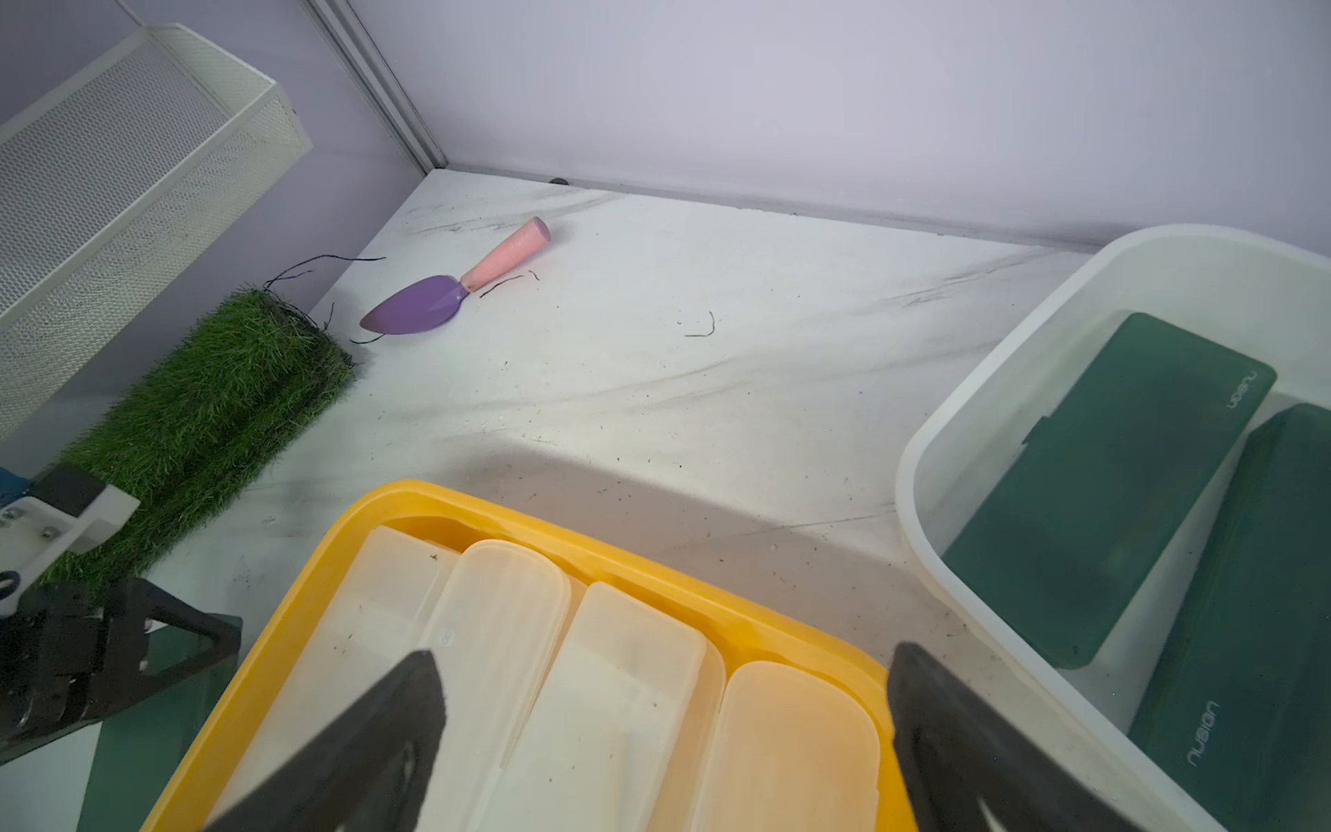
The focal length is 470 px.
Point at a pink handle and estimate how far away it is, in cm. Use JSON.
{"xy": [529, 238], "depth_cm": 45.4}
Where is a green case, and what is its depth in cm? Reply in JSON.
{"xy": [1060, 544], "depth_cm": 23.7}
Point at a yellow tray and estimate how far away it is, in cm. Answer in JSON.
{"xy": [423, 509], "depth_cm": 29.9}
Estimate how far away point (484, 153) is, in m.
0.617
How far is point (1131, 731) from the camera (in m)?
0.218
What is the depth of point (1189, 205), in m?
0.316
